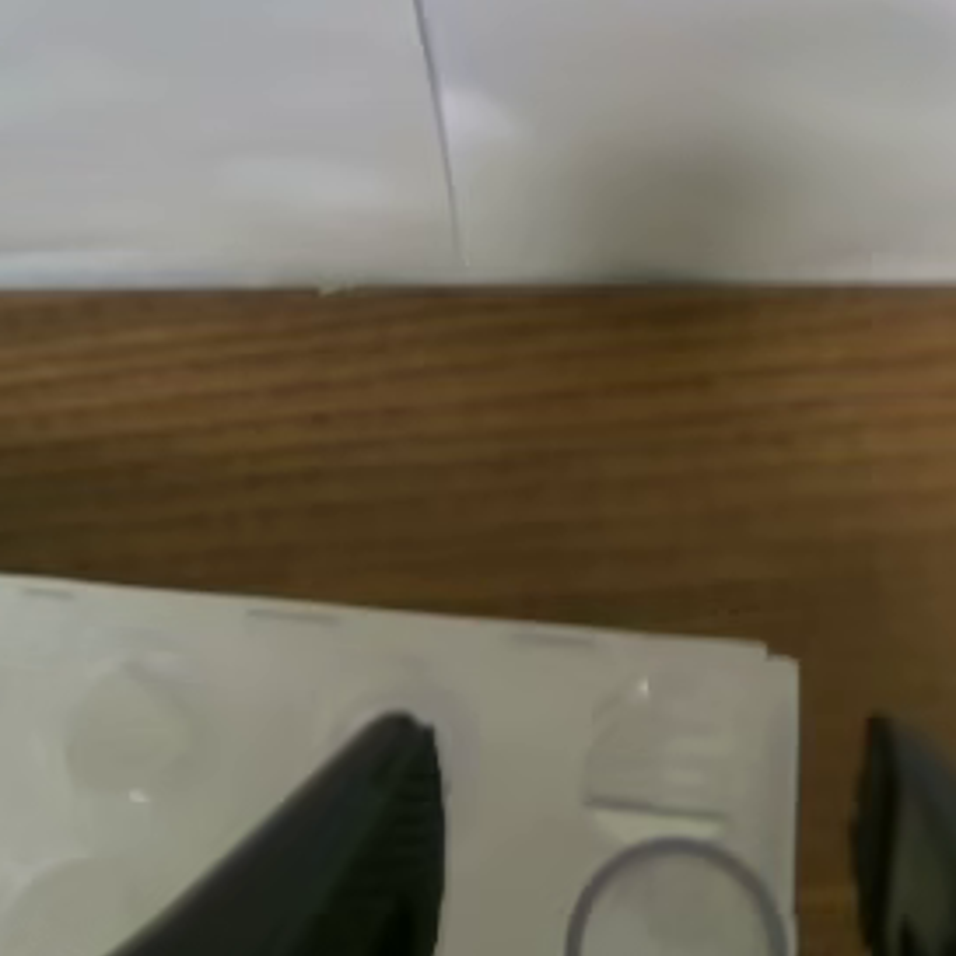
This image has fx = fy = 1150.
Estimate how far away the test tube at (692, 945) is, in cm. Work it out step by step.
Physical size ~ 2.2 cm
Opposite edges: (569, 945), (782, 945)
Size in pixels = 782 - 569 = 213 px
Depth = focal length * physical size / size in pixels = 1150 * 2.2 / 213 = 11.9 cm
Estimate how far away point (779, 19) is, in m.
0.215
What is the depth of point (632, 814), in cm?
12.5
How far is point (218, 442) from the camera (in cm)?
25.4
